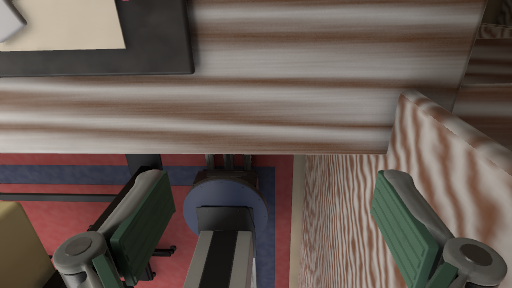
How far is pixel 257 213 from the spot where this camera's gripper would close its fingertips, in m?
1.293

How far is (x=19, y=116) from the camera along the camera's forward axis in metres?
0.410

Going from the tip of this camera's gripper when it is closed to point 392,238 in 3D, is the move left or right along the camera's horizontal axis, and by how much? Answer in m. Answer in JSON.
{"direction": "right", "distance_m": 0.047}

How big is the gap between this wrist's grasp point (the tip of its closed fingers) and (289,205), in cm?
155.3

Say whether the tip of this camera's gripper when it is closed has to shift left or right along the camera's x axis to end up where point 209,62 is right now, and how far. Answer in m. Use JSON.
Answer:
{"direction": "left", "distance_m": 0.066}

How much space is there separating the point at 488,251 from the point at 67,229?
7.367 feet

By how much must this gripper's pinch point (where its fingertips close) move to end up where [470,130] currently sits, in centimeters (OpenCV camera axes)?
(18.1, -3.4, 11.0)

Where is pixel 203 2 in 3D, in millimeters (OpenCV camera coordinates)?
(-61, -165, 325)

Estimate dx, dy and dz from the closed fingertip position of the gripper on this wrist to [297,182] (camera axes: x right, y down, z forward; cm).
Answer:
(22.8, 19.6, 144.0)

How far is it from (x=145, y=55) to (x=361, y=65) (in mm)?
269

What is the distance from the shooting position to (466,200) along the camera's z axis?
233 mm

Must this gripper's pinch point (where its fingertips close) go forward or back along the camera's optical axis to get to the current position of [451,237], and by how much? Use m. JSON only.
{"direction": "back", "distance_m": 0.045}

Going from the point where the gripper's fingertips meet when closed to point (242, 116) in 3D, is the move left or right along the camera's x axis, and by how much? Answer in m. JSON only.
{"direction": "left", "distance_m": 0.026}

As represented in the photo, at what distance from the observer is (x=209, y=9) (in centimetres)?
32.8

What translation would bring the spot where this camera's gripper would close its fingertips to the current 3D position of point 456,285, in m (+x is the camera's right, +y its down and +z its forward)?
(0.047, 0.015, -0.060)

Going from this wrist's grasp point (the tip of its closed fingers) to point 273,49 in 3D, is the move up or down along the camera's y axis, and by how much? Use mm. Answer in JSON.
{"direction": "up", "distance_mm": 139}

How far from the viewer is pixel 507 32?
904 millimetres

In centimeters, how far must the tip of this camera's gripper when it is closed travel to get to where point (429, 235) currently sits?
6.7

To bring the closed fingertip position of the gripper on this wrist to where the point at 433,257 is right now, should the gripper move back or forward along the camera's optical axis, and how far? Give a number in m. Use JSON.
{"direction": "back", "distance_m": 0.046}

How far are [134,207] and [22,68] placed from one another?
38.3 cm
